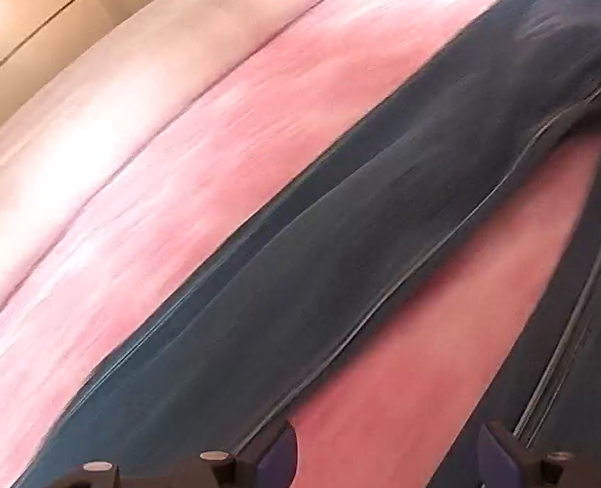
What distance separates the pink rose-patterned blanket at pixel (126, 218) from the camera, in metres? No need to be exact. Reply in plain English.
Answer:
The camera is separated from the pink rose-patterned blanket at pixel (126, 218) by 0.57m.
Which one's nearer, pixel (459, 329) or pixel (230, 201)? Reply in plain English.
Answer:
Of pixel (459, 329) and pixel (230, 201), the one in front from the camera's view is pixel (459, 329).
Which lies at the greater depth: pixel (575, 126) or pixel (337, 121)? Reply in plain English.
Answer:
Seen from the camera, of pixel (575, 126) and pixel (337, 121) the further one is pixel (337, 121).
how far behind pixel (80, 438), depth-wise, is pixel (521, 15), in metres? No need to be exact. Reply in plain English.
Answer:
The camera's distance to pixel (521, 15) is greater than its distance to pixel (80, 438) by 0.07m.
What depth does the camera see pixel (197, 15) at, in metres? No need to be exact. Reply in plain English.
Answer:
The image puts pixel (197, 15) at a depth of 0.73m.
I'd like to know the distance between pixel (459, 329) and the pink rose-patterned blanket at pixel (126, 218). I need it in metres. No need to be exact. Reply in plain English.
Answer:
A straight line from pixel (459, 329) to the pink rose-patterned blanket at pixel (126, 218) would be 0.43m long.
Between pixel (521, 15) and pixel (575, 126), how far is it, in metres? No need to be exact. Reply in plain English.
Answer:
distance from pixel (575, 126) to pixel (521, 15) is roughly 0.19m
